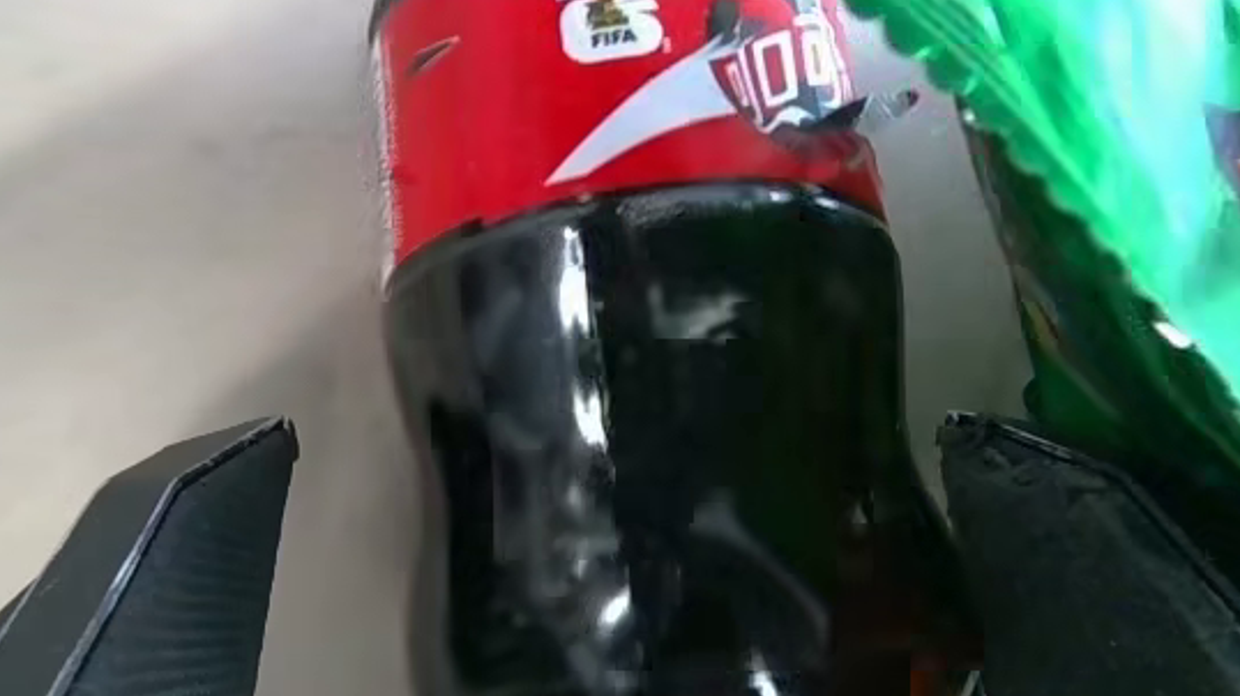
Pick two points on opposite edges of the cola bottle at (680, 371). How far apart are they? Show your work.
Real span: about 5.0 cm
Edge pixels: (397, 395), (902, 354)
Span in the image = sqrt((902 - 397)^2 + (395 - 354)^2) = 507 px
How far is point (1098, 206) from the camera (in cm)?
7.2
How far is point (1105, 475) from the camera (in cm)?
7.2
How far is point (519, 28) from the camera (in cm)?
9.1
